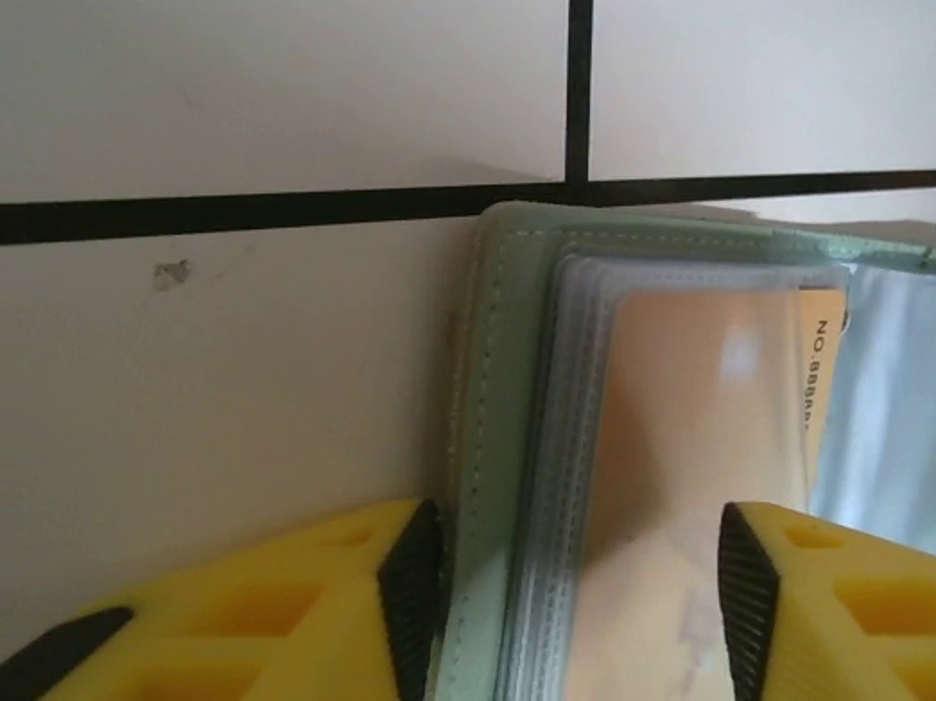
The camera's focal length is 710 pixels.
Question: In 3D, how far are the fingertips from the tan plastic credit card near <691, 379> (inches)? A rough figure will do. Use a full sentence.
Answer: From the end effector fingertips to the tan plastic credit card near <691, 379> it is 1 in.

